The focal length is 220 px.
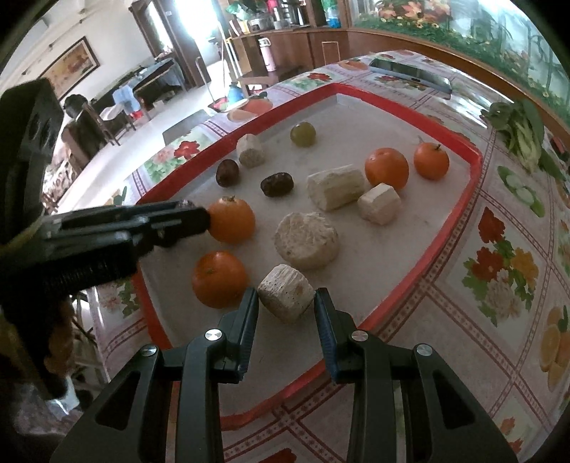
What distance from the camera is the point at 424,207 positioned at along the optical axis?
0.482ft

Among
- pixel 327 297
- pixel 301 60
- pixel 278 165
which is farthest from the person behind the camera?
pixel 301 60

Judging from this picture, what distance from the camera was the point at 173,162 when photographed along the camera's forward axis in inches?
9.39

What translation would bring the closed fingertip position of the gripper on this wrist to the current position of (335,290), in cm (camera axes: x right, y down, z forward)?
(3.2, -0.3, 0.3)

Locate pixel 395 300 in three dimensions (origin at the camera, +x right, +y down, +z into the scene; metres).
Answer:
(0.055, 0.031, 0.095)

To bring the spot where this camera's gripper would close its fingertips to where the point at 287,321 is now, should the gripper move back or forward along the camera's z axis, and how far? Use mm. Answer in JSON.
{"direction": "back", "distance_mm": 21}

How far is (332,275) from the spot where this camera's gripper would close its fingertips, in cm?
3.4

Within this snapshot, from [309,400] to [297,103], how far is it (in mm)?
278

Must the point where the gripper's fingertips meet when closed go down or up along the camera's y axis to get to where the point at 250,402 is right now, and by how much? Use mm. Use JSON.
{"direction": "down", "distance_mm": 65}

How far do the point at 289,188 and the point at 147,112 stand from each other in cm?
369.3

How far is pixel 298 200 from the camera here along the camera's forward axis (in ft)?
0.566

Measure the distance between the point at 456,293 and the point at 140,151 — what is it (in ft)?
9.115

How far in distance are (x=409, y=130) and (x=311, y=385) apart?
0.814 ft

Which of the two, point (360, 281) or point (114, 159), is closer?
point (360, 281)

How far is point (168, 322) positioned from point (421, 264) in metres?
0.173

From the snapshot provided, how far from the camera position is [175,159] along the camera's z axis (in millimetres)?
241

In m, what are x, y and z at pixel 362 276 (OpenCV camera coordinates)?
(0.051, 0.025, 0.133)

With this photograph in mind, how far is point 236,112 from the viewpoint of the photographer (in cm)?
26.3

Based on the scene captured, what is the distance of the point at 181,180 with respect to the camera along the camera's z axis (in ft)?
0.648

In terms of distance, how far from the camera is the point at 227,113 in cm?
26.5

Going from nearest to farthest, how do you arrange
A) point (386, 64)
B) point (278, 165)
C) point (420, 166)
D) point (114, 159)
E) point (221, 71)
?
point (420, 166)
point (278, 165)
point (386, 64)
point (114, 159)
point (221, 71)

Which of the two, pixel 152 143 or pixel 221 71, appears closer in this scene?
pixel 152 143

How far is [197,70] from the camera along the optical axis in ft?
8.229

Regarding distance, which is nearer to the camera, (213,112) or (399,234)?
(399,234)

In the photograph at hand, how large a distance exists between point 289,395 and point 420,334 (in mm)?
87

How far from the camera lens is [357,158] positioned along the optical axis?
0.184 meters

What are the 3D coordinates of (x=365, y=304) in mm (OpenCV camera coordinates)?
(50, 41, 124)
